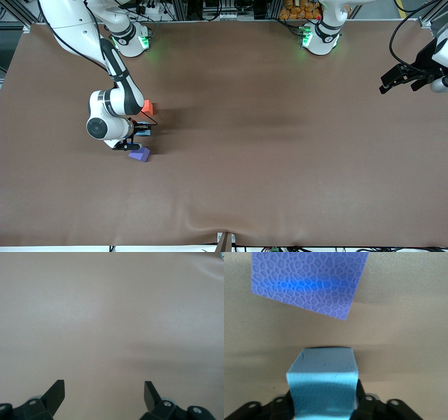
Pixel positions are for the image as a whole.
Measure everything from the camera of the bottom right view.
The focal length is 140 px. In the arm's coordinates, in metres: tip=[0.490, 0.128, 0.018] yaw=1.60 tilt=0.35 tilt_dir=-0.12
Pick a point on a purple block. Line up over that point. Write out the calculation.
Purple block: pixel (308, 282)
Going straight down, the gripper lands at: (327, 385)
Offset right in the picture ≈ -0.002 m
Offset up in the picture ≈ 0.120 m
Picture right, in the arm's axes = (cos(yaw), sin(yaw)) = (cos(1.60), sin(1.60)) = (-0.029, 1.000)
Picture up, in the arm's axes = (-sin(yaw), cos(yaw)) = (-1.000, -0.029)
Move = offset right × picture right + offset up × picture up = -0.002 × (-0.029, 1.000) + 0.120 × (-1.000, -0.029) = (-0.120, -0.005) m
Target = tip + move = (0.490, 0.128) + (-0.120, -0.005) = (0.370, 0.123) m
Distance to move = √((-0.120)² + (-0.005)²) = 0.120 m
Lined up already (within 0.02 m)? 0.120 ≥ 0.02, so no
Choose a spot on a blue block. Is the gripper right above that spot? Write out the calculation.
Blue block: pixel (323, 386)
Going straight down, the gripper lands at: (327, 385)
Offset right in the picture ≈ 0.001 m
Offset up in the picture ≈ 0.034 m
Picture right, in the arm's axes = (cos(yaw), sin(yaw)) = (cos(1.60), sin(1.60)) = (-0.029, 1.000)
Picture up, in the arm's axes = (-sin(yaw), cos(yaw)) = (-1.000, -0.029)
Move = offset right × picture right + offset up × picture up = 0.001 × (-0.029, 1.000) + 0.034 × (-1.000, -0.029) = (-0.034, 0.000) m
Target = tip + move = (0.490, 0.128) + (-0.034, 0.000) = (0.456, 0.128) m
Distance to move = √((-0.034)² + 0.000²) = 0.034 m
Lined up (within 0.02 m)? 0.034 ≥ 0.02, so no
